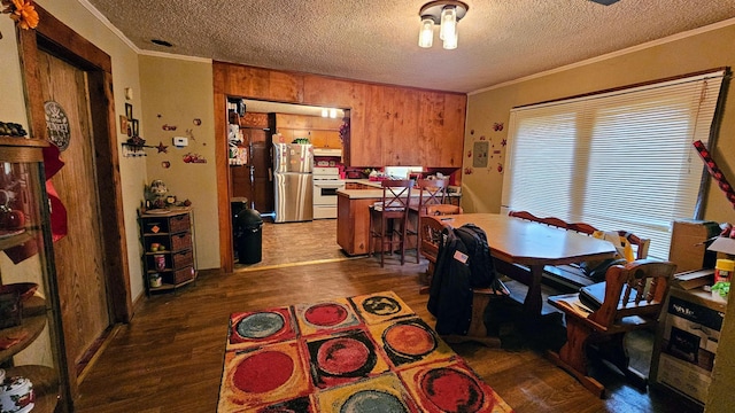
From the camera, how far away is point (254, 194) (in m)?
6.82

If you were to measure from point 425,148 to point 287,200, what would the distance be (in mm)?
3260

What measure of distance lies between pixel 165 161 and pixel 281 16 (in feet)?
6.39

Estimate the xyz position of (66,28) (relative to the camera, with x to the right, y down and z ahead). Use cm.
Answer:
(-170, -100, 168)

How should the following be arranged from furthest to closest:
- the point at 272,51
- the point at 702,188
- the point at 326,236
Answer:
the point at 326,236, the point at 272,51, the point at 702,188

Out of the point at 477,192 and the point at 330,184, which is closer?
the point at 477,192

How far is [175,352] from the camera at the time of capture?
2.02m

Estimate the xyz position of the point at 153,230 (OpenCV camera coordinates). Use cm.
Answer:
(-197, 22, 275)

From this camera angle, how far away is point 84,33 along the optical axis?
1.91 meters

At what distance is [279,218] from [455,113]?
4.02 m

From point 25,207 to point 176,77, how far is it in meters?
2.28

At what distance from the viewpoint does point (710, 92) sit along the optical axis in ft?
6.97

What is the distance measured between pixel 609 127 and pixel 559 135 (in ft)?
1.53

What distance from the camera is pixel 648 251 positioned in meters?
2.50

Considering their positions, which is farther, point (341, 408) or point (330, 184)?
point (330, 184)

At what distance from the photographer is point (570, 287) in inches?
115

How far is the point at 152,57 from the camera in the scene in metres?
2.89

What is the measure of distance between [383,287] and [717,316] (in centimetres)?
228

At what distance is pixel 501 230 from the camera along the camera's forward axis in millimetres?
2539

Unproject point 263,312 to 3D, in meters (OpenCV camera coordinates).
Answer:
(-0.89, 0.91, 2.55)

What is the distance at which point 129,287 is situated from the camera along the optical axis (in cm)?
243

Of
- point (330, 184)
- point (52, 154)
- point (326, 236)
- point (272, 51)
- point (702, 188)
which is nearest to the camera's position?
point (52, 154)

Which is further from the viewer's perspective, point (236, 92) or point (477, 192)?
point (477, 192)
